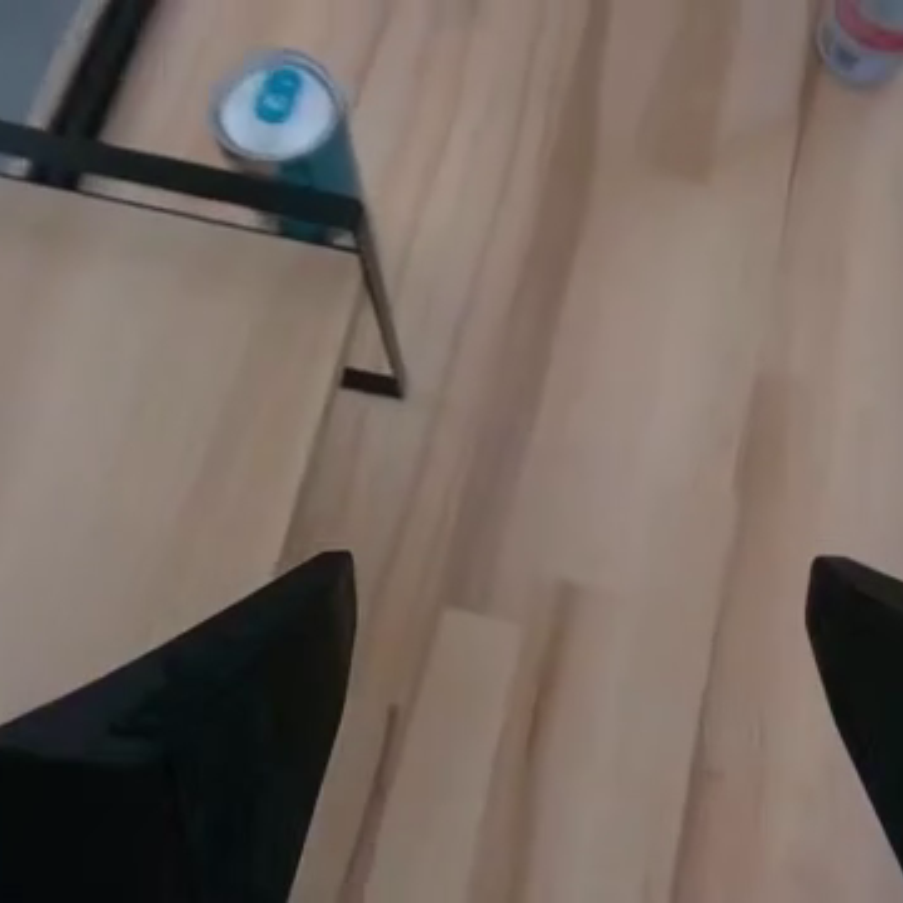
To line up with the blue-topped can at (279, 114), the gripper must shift left.
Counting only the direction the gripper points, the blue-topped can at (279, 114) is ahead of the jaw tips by 0.243 m.
